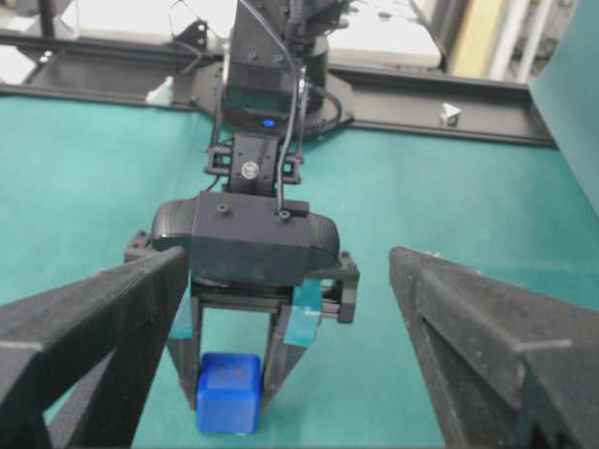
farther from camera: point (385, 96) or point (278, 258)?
That would be point (385, 96).

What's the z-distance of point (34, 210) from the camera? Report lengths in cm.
Close to 56.8 cm.

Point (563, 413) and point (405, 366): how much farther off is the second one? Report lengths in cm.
Looks like 41.6 cm.

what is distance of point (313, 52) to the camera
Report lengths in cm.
The depth is 71.5 cm.

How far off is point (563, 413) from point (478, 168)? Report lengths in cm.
My estimate is 68.5 cm.

